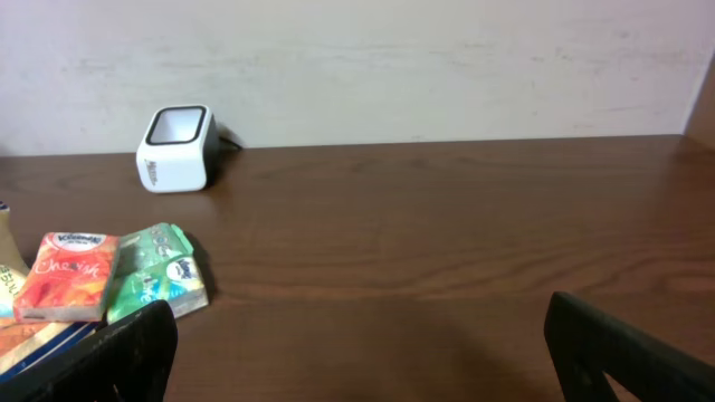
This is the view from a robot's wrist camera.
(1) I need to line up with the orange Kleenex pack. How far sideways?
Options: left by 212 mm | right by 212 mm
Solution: left by 212 mm
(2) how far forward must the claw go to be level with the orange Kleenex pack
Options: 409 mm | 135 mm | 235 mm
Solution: 135 mm
